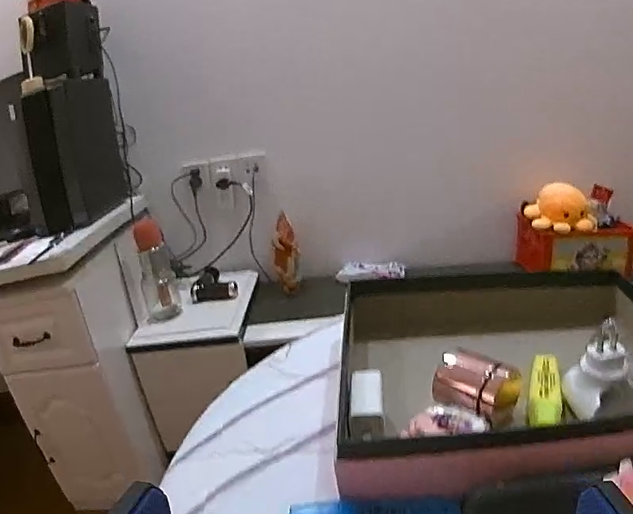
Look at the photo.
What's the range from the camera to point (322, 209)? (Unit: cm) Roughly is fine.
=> 143 centimetres
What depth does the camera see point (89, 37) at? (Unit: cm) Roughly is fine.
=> 111 centimetres
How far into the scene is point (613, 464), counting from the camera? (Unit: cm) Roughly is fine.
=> 24 centimetres
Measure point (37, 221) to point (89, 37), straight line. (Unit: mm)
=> 492 millimetres
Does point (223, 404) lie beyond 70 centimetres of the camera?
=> no
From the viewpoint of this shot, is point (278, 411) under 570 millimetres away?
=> yes
